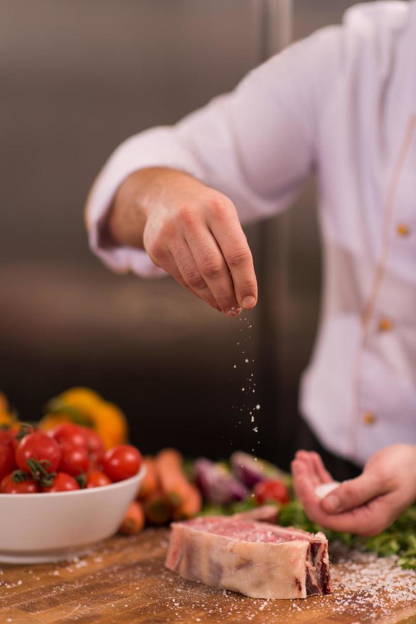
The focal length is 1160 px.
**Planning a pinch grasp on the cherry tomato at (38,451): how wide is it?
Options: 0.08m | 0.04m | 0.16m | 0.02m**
0.04m

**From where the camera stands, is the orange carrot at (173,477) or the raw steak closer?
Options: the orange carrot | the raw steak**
the raw steak

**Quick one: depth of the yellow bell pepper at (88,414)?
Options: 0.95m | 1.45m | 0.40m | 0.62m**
1.45m

